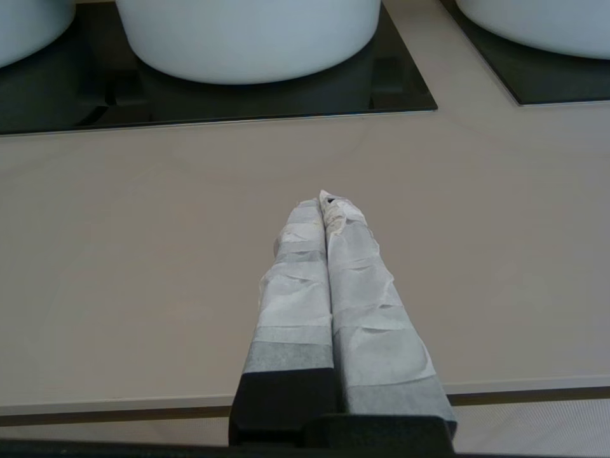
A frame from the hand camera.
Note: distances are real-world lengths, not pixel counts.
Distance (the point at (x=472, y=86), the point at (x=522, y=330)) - 11 inches
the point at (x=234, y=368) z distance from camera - 9 inches
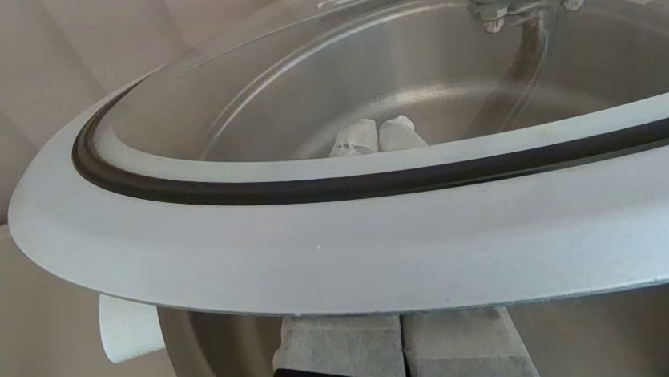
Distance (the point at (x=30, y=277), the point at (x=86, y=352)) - 4 inches
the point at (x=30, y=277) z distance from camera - 17 inches
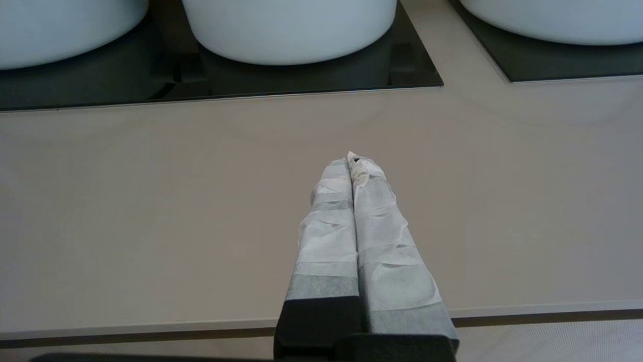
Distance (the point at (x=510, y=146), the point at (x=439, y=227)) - 5 inches
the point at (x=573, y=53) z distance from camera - 17 inches
